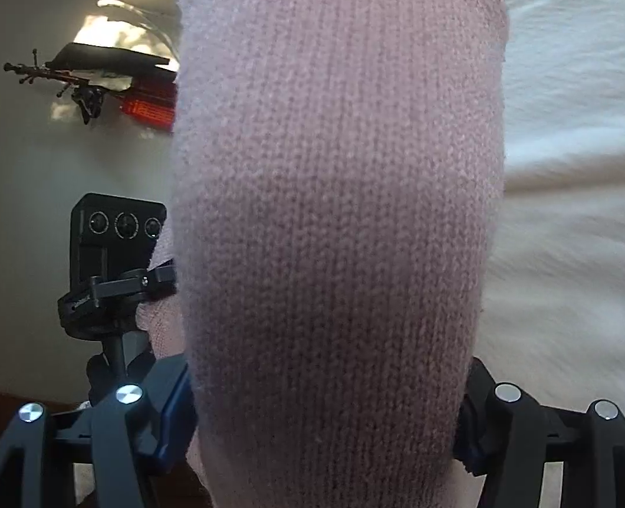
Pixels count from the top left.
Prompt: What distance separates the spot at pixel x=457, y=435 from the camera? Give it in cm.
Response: around 8.0 centimeters

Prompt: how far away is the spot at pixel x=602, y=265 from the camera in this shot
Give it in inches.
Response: around 5.4 inches

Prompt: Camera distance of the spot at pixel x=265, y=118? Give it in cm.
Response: around 6.6 centimeters

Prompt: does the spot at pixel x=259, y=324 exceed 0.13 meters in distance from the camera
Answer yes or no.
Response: no

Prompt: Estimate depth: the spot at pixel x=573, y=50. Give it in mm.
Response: around 138 millimeters

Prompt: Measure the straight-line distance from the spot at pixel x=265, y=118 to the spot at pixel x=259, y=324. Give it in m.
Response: around 0.041 meters

